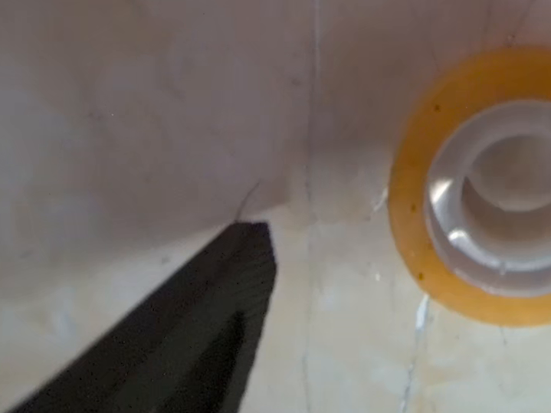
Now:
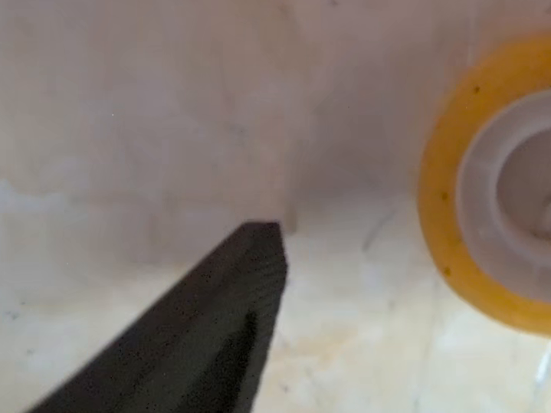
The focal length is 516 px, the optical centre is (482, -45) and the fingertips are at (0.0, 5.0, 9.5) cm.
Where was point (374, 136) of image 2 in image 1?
[232, 107]
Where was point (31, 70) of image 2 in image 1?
out of view
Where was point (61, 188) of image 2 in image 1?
out of view
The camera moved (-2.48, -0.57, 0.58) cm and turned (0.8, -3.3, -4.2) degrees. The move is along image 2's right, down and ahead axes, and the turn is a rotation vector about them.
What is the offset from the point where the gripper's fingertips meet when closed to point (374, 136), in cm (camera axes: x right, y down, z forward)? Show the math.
Same point in image 1: (232, 107)
Lens distortion: small
With the camera's turn undone = (232, 107) rotated by (-0.8, 3.3, 4.2) degrees = (256, 93)
Parallax in x = 256 − 374 = -118 px
Pixels from centre = 256 − 482 = -226 px
Depth = (focal length × move right − pixels from centre × move ahead) ÷ parallax = (516 × (-2.48) − (-226) × 0.58) ÷ (-118) = (-1279.68 − (-131.08)) ÷ (-118) = -1148.6 ÷ (-118) = 9.7 cm
Right of the camera ≈ -2.0 cm
Down from the camera ≈ 3.2 cm
Offset = (right, down, depth) − fingertips = (-2.0, 3.2, 9.7) − (0.0, 5.0, 9.5) = (-2.0, -1.8, 0.2) cm
Is that point where the fingertips would close? maybe
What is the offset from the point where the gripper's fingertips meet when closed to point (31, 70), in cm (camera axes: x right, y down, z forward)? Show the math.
Same point in image 1: out of view, so can't triangulate
Depth by eye ≈ 9.8 cm
Right of the camera ≈ -8.6 cm
Down from the camera ≈ 2.0 cm
Offset = (right, down, depth) − fingertips = (-8.6, 2.0, 9.8) − (0.0, 5.0, 9.5) = (-8.6, -3.0, 0.3) cm
Is that point where the fingertips would close? no
